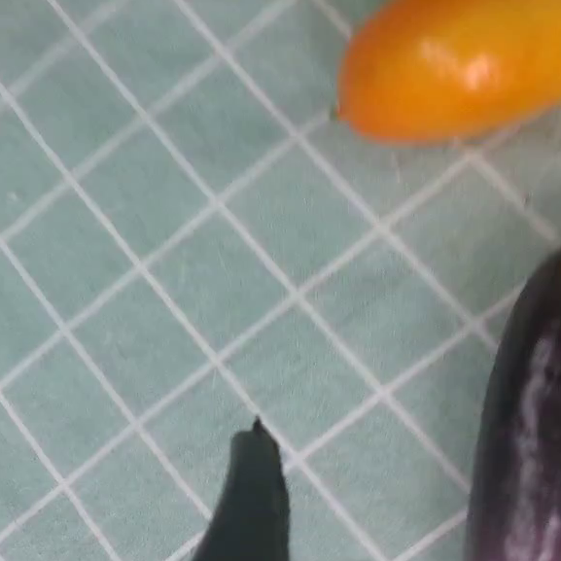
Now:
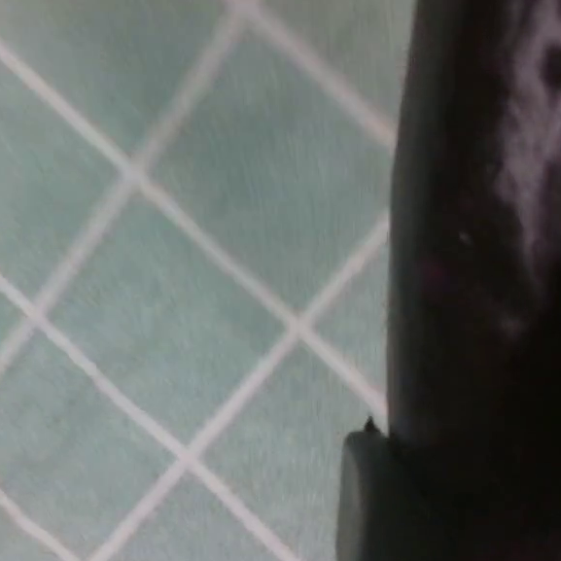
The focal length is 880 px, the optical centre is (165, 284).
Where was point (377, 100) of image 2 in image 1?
[454, 295]
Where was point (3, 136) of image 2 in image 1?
[222, 270]
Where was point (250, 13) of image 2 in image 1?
[388, 231]
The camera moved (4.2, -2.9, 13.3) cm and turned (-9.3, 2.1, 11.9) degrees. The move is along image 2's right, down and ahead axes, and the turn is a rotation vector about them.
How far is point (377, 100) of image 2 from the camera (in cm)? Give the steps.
In image 1: (454, 295)
Lens distortion: small
Corrected for the turn = (454, 295) rotated by (9.3, -2.1, -11.9) degrees = (404, 96)
Parallax in x = 404 − 377 = 27 px
Pixels from centre = 404 − 165 = 239 px
Depth = (focal length × move right − pixels from centre × move ahead) / parallax = (880 × 4.2 − 239 × 13.3) / 27 = (3696 − 3178.7) / 27 = 517.3 / 27 = 19.2 cm
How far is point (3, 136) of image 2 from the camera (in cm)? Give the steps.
In image 1: (222, 270)
Lens distortion: small
Corrected for the turn = (222, 270) rotated by (9.3, -2.1, -11.9) degrees = (171, 118)
Parallax in x = 171 − 3 = 168 px
Pixels from centre = 171 − 165 = 6 px
Depth = (focal length × move right − pixels from centre × move ahead) / parallax = (880 × 4.2 − 6 × 13.3) / 168 = (3696 − 79.8) / 168 = 3616.2 / 168 = 21.5 cm
